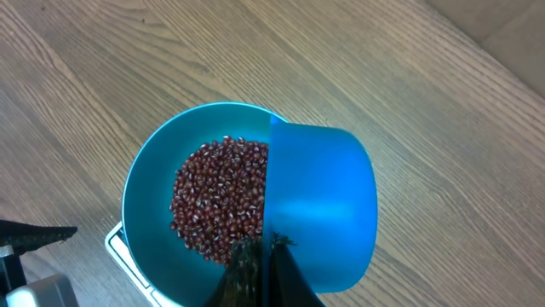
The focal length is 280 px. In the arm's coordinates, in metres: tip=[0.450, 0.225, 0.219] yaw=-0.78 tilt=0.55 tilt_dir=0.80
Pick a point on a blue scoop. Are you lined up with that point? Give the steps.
Blue scoop: pixel (320, 191)
Where the gripper would land: (271, 207)
Error right in the image ≈ 0.017 m
Error up in the image ≈ 0.021 m
Image right, in the arm's axes = (cos(yaw), sin(yaw)) = (cos(-0.78), sin(-0.78)) = (0.711, -0.703)
Image up, in the arm's axes = (-sin(yaw), cos(yaw)) = (0.703, 0.711)
Move = error right * image right + error up * image up = 0.017 * (0.711, -0.703) + 0.021 * (0.703, 0.711) = (0.027, 0.003) m
New position = tip + move = (0.450, 0.225) + (0.027, 0.003) = (0.477, 0.228) m
Length of the move = sqrt(0.027^2 + 0.003^2) = 0.027 m
Lined up (within 0.02 m)? 0.027 >= 0.02, so no
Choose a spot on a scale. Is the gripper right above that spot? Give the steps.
Scale: pixel (114, 242)
Where the gripper would land: (271, 207)
Error right in the image ≈ -0.173 m
Error up in the image ≈ -0.039 m
Image right, in the arm's axes = (cos(yaw), sin(yaw)) = (cos(-0.78), sin(-0.78)) = (0.711, -0.703)
Image up, in the arm's axes = (-sin(yaw), cos(yaw)) = (0.703, 0.711)
Move = error right * image right + error up * image up = -0.173 * (0.711, -0.703) + (-0.039) * (0.703, 0.711) = (-0.150, 0.094) m
New position = tip + move = (0.450, 0.225) + (-0.150, 0.094) = (0.300, 0.319) m
Length of the move = sqrt((-0.150)^2 + 0.094^2) = 0.177 m
Lined up (within 0.02 m)? 0.177 >= 0.02, so no
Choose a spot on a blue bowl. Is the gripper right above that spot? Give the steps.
Blue bowl: pixel (184, 276)
Where the gripper would land: (271, 207)
Error right in the image ≈ -0.076 m
Error up in the image ≈ -0.055 m
Image right, in the arm's axes = (cos(yaw), sin(yaw)) = (cos(-0.78), sin(-0.78)) = (0.711, -0.703)
Image up, in the arm's axes = (-sin(yaw), cos(yaw)) = (0.703, 0.711)
Move = error right * image right + error up * image up = -0.076 * (0.711, -0.703) + (-0.055) * (0.703, 0.711) = (-0.093, 0.014) m
New position = tip + move = (0.450, 0.225) + (-0.093, 0.014) = (0.357, 0.239) m
Length of the move = sqrt((-0.093)^2 + 0.014^2) = 0.094 m
Lined up (within 0.02 m)? 0.094 >= 0.02, so no
